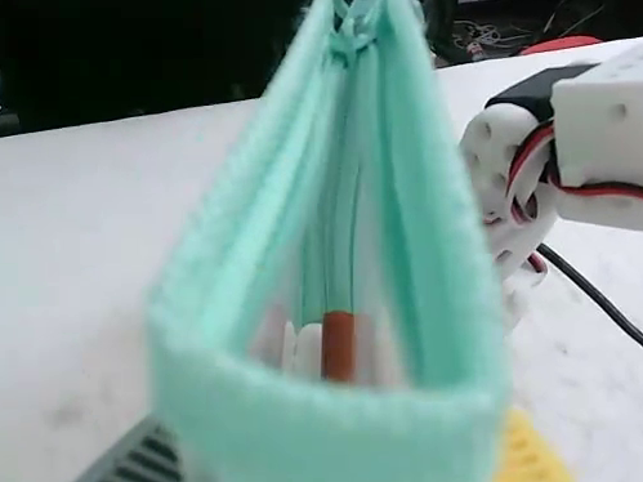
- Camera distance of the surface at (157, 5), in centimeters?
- It's about 51.2 cm away.
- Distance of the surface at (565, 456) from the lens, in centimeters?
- Its depth is about 27.5 cm.
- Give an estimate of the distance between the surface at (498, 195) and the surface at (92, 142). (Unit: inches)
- Approximately 14.3 in.
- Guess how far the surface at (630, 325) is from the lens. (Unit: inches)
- 13.1 in.
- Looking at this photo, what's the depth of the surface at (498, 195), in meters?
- That's 0.177 m.
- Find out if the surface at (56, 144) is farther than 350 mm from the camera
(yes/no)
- yes
